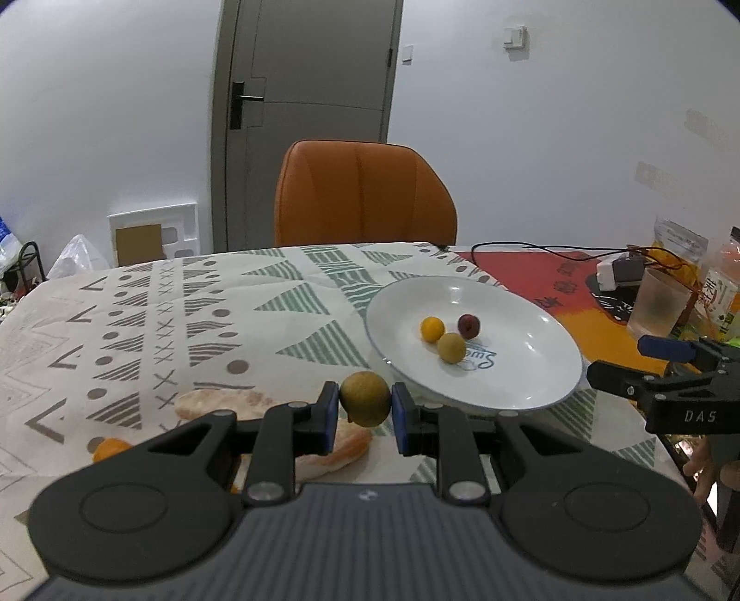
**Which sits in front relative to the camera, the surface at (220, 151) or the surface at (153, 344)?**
The surface at (153, 344), by the look of it.

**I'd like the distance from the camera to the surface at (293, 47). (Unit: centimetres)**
122 cm.

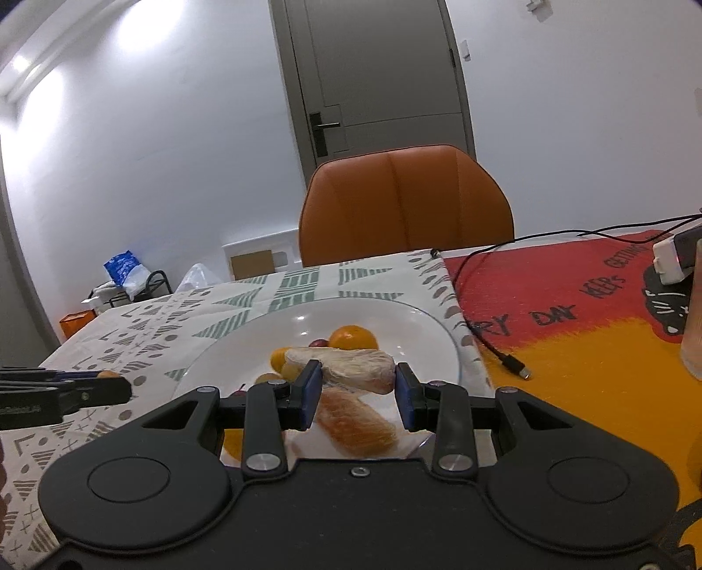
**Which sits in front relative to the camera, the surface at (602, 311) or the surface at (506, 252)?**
The surface at (602, 311), by the look of it.

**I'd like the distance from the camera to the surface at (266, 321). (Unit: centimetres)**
29 cm.

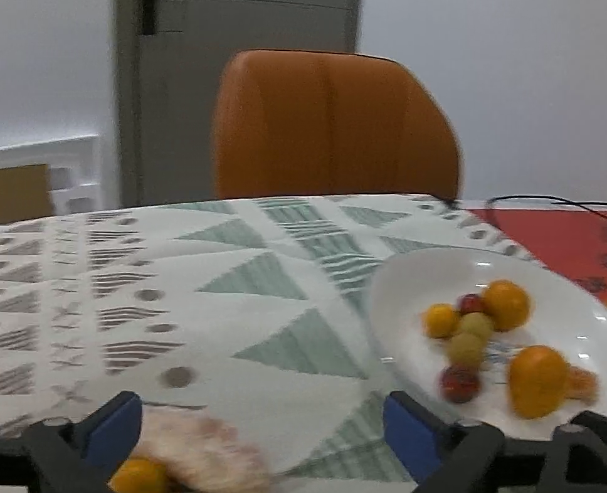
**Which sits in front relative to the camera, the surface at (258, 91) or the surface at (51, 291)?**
The surface at (51, 291), by the look of it.

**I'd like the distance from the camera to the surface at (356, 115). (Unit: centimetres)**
80 cm.

